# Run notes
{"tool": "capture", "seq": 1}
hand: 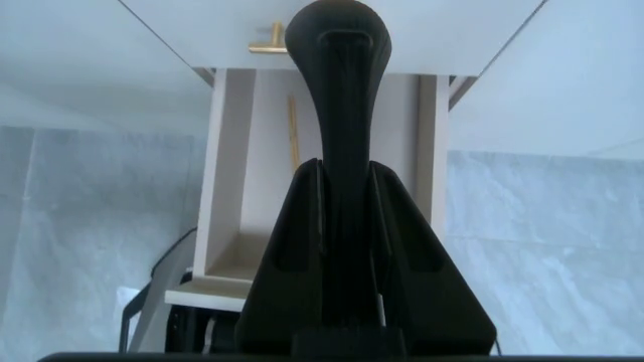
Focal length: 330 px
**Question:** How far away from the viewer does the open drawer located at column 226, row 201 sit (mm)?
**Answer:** Around 559 mm.

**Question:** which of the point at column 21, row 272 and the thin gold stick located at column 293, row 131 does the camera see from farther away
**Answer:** Looks like the point at column 21, row 272.

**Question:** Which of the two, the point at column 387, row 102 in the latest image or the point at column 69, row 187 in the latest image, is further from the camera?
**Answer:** The point at column 69, row 187 in the latest image sits farther back.

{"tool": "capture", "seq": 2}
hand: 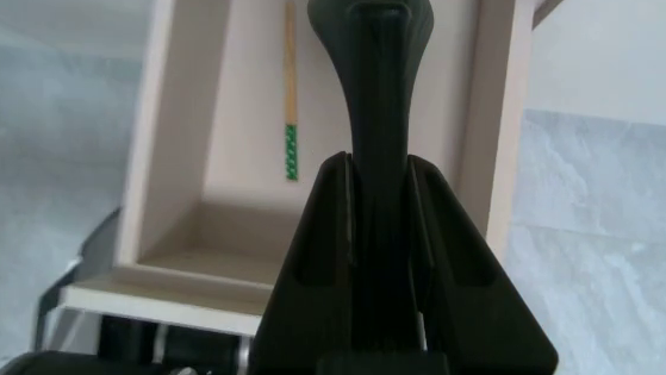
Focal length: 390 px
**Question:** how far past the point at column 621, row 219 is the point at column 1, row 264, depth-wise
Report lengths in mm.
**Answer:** That's about 144 mm.

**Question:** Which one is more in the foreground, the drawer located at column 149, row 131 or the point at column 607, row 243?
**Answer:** The drawer located at column 149, row 131, I think.

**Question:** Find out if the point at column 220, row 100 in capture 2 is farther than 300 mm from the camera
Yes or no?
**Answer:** yes

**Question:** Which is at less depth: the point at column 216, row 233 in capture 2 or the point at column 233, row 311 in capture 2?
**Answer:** The point at column 233, row 311 in capture 2, it seems.

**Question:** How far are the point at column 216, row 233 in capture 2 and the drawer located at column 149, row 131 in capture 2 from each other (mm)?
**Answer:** About 185 mm apart.

